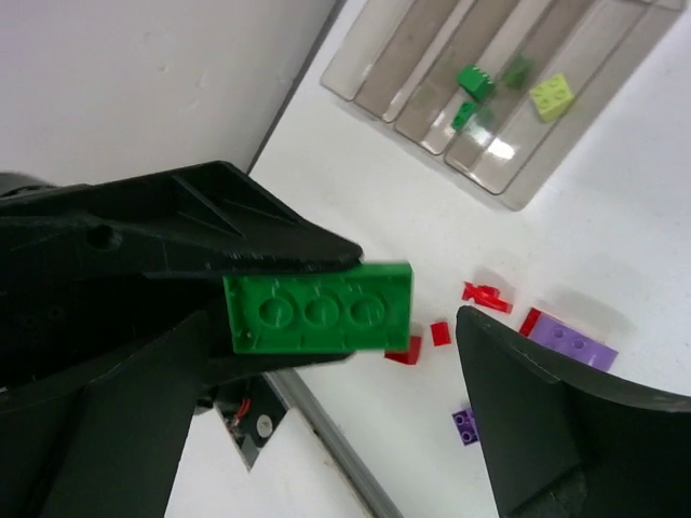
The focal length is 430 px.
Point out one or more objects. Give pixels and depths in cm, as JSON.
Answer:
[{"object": "green brick", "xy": [319, 308], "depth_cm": 15.1}, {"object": "containers", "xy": [366, 54], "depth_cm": 58.2}]

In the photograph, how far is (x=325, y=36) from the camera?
68.5cm

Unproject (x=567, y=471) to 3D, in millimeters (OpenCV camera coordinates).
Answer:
(39, 37, 74)

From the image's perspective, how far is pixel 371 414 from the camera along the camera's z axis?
1.621 ft

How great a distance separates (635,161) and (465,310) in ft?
1.098

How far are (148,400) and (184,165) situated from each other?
2.325 feet

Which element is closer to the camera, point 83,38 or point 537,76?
point 537,76

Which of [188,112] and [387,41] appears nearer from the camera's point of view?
[387,41]

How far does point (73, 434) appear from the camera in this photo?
76 millimetres

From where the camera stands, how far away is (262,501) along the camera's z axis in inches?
22.64

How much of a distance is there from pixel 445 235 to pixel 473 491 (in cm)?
26.1

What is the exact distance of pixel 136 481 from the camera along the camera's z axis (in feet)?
0.320

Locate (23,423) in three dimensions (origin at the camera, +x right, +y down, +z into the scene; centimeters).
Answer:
(-5.0, 2.5, 6.5)

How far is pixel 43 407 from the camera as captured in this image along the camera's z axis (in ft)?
0.228

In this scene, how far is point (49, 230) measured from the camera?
123mm

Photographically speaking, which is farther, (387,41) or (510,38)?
(387,41)

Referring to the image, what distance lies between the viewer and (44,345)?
0.147 metres
